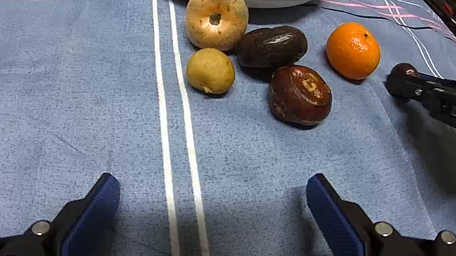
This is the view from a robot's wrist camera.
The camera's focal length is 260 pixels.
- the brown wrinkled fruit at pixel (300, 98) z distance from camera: 13.9 cm
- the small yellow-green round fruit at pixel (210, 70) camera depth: 14.4 cm
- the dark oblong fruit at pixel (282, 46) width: 2.5 cm
